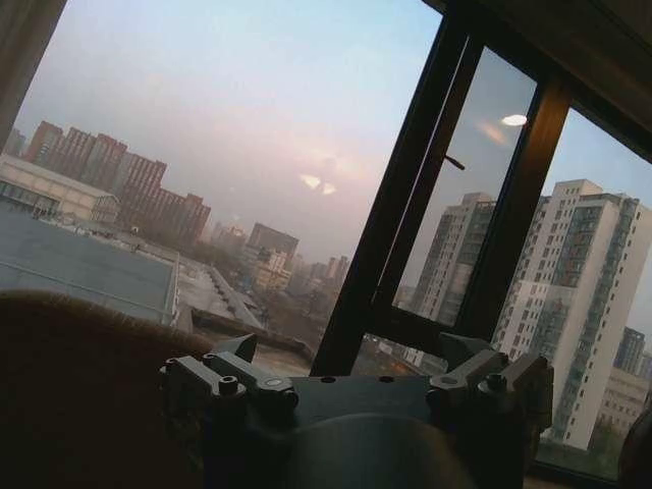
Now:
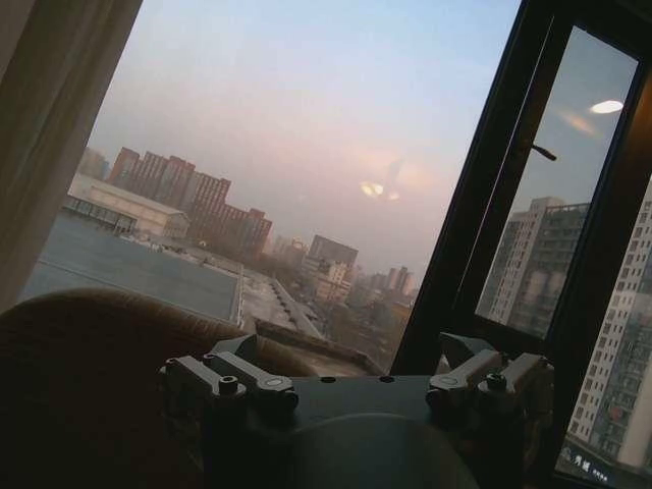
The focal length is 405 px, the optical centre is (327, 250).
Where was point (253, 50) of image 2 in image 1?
[191, 31]
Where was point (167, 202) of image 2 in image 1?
[95, 183]
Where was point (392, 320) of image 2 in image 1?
[328, 308]
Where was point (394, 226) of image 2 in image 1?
[332, 217]
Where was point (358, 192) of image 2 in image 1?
[296, 183]
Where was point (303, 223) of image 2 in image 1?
[241, 212]
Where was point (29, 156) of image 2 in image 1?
out of view
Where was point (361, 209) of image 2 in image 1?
[300, 199]
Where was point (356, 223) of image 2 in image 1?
[294, 213]
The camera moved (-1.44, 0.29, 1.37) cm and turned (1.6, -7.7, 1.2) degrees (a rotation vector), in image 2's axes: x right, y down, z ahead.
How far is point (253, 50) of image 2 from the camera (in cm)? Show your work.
Match in image 1: (191, 31)
Lens distortion: small
With the camera's turn undone = (191, 31) rotated by (-1.6, 7.7, -1.2) degrees = (247, 55)
Shift in x = 247 − 253 = -6 px, too small to triangulate
Depth ≈ 77.5 cm
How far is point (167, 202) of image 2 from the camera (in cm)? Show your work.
Match in image 1: (95, 183)
Lens distortion: small
With the camera's turn undone = (95, 183) rotated by (-1.6, 7.7, -1.2) degrees = (162, 202)
Shift in x = 162 − 167 = -5 px, too small to triangulate
Depth ≈ 77.4 cm
